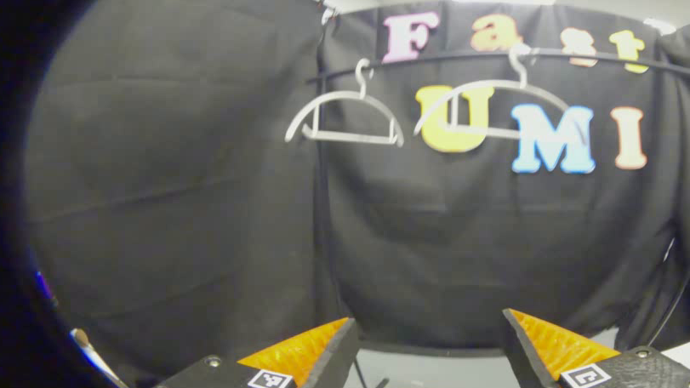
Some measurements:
Which lies at a shorter distance from the camera: the spot at pixel (486, 157) or the spot at pixel (339, 176)?
Answer: spot at pixel (486, 157)
Which lies at a shorter distance from the camera: the spot at pixel (369, 176) or the spot at pixel (476, 195)?
Answer: spot at pixel (476, 195)
How far into the scene is the spot at pixel (448, 279), counting from the camera in mm? Number only.
Answer: 1089
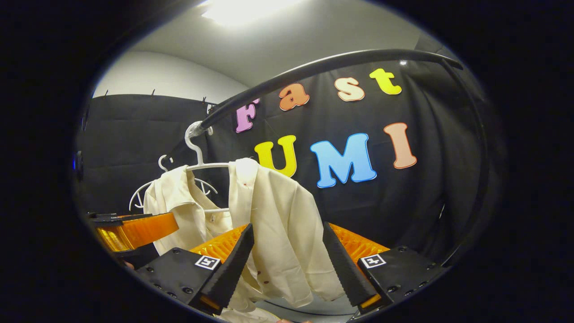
Which lies at a shorter distance from the camera: the rail at (323, 65) or the spot at pixel (230, 79)?
Answer: rail at (323, 65)
Which lies at a shorter distance from the camera: the spot at pixel (337, 90) or the spot at pixel (302, 234)?
Answer: spot at pixel (302, 234)
How far into the scene is the spot at pixel (217, 186), counting from the camera in mm? Number only.
Answer: 1077
